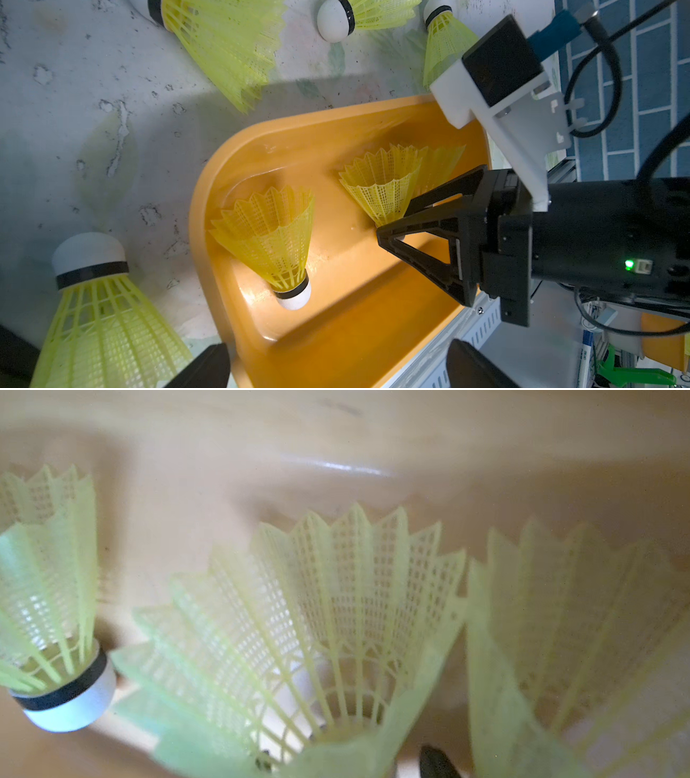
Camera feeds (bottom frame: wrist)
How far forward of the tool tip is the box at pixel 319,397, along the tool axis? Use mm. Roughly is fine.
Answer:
That'd be 27 millimetres.
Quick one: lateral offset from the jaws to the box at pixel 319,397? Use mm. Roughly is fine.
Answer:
Something like 4 millimetres to the left.
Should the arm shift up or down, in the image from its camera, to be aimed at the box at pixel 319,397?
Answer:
In the picture, up.
